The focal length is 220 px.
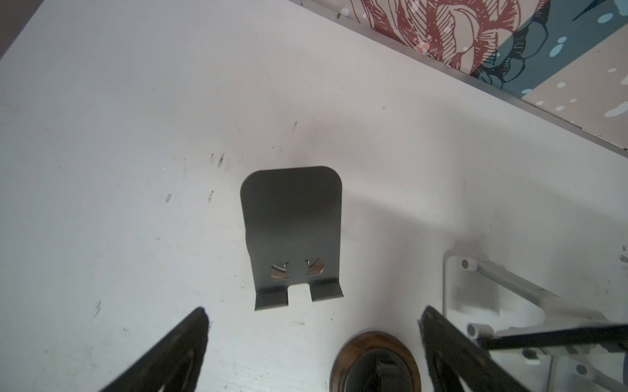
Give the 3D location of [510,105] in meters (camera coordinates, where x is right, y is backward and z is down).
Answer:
(0.279, -0.310, -0.114)

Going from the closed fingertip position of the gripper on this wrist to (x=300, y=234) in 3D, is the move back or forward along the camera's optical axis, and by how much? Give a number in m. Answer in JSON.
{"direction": "forward", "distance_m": 0.065}

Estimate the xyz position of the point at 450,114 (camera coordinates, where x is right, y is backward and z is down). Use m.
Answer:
(0.184, -0.293, -0.096)

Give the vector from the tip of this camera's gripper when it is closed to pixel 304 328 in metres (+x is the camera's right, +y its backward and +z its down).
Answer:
(-0.009, -0.126, 0.079)

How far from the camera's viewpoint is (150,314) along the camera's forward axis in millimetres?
202

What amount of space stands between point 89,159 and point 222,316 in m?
0.196

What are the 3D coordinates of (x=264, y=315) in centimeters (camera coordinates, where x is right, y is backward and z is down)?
(-4.7, -21.7, 11.4)

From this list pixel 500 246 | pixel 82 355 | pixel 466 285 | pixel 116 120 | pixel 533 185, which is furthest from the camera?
pixel 533 185

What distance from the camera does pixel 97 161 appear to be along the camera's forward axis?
218 mm

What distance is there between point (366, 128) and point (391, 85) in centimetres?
7.0

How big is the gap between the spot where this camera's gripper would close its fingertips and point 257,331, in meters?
0.151

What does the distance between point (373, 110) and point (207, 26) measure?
219mm

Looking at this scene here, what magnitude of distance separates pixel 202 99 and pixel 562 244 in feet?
1.561

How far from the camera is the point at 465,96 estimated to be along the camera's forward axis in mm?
301

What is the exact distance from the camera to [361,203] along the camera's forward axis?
0.828 ft

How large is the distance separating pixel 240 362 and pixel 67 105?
29.5 centimetres

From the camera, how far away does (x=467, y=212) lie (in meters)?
0.272

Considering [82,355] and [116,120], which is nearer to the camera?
[82,355]

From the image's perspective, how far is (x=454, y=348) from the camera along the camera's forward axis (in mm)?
73

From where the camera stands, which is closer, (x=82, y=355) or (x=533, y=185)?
(x=82, y=355)

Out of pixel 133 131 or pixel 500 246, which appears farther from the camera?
pixel 500 246

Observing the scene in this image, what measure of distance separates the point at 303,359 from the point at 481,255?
233 millimetres

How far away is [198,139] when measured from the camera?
0.776 feet

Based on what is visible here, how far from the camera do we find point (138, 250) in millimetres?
210

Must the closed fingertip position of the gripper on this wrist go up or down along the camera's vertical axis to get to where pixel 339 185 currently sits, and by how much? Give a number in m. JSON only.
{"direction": "up", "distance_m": 0.054}

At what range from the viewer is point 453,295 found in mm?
245

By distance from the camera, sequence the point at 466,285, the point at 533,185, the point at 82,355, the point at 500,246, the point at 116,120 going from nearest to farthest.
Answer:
the point at 82,355
the point at 116,120
the point at 466,285
the point at 500,246
the point at 533,185
